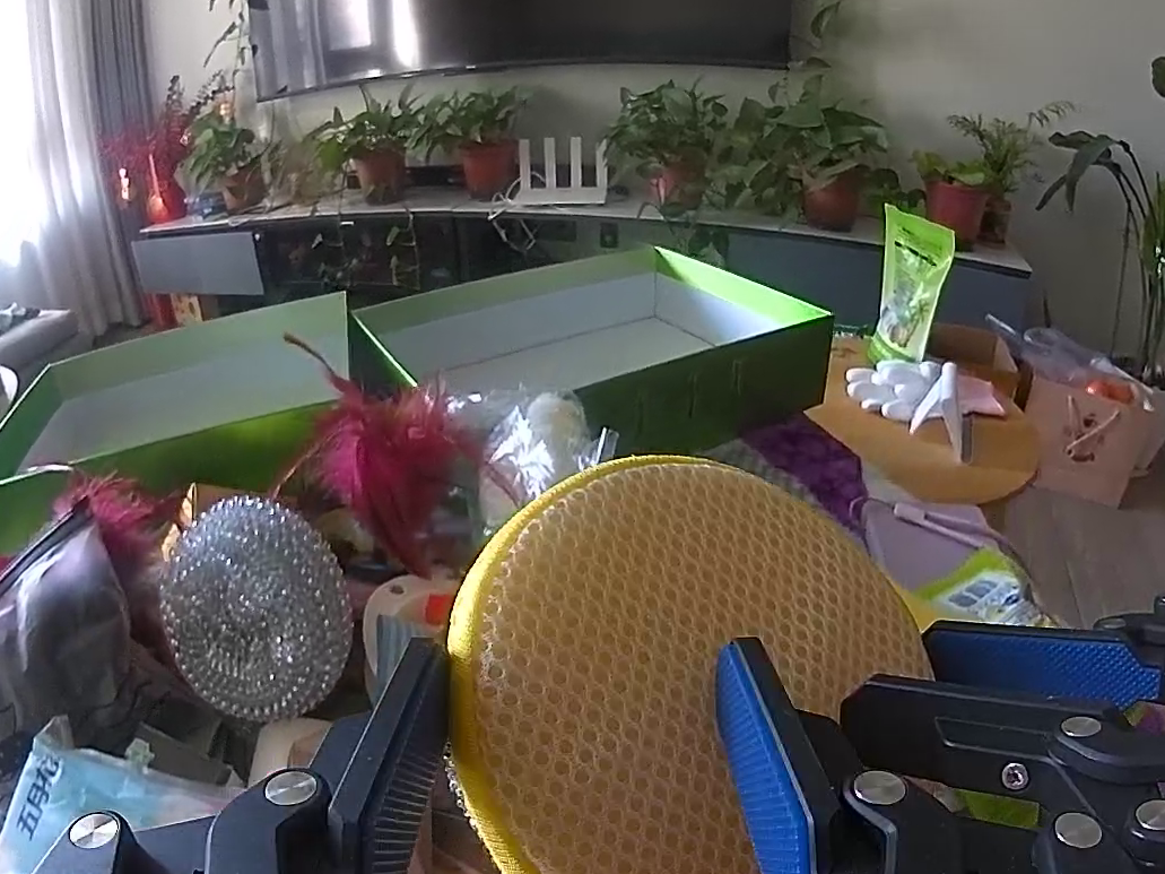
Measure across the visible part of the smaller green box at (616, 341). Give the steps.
Real size ≈ 28.6 cm
Edge pixels: (447, 289), (816, 404)
Size in the image = √((816 − 447)² + (404 − 289)²) = 387 px
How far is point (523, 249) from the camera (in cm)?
177.2
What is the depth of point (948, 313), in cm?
133.0
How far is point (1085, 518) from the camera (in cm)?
117.1
